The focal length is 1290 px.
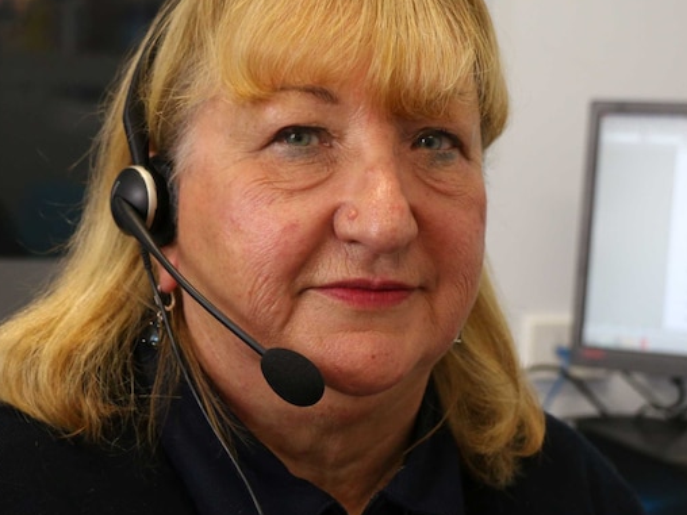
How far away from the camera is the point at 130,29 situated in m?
1.96

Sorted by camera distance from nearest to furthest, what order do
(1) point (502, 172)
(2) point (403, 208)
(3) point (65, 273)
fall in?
(2) point (403, 208) < (3) point (65, 273) < (1) point (502, 172)

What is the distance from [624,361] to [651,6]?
1.87 feet

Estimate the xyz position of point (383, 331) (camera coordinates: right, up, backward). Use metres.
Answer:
(0.03, -0.06, -0.97)

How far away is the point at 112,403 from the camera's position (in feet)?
3.35

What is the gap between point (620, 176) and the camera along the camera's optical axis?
186cm

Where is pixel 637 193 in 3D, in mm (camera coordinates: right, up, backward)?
(425, 92, -1850)

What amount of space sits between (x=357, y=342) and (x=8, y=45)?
1.11 metres

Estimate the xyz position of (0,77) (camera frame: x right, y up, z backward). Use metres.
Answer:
(-0.49, 0.26, -1.88)

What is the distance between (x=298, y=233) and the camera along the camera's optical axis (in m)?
0.95

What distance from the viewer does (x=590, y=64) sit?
199 centimetres

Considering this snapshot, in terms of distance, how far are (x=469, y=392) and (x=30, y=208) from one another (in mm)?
948

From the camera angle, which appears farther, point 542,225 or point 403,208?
point 542,225

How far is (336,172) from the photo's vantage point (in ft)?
3.19

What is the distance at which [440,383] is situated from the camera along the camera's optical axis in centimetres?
119

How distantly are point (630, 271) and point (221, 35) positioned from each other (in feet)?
3.37

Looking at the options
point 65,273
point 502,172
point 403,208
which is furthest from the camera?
point 502,172

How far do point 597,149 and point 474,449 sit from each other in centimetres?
82

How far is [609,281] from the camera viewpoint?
1.87 metres

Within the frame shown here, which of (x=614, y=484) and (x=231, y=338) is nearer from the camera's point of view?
(x=231, y=338)

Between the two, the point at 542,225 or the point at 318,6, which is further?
the point at 542,225

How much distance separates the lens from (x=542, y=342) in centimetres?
201

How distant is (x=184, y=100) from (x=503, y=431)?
411 millimetres
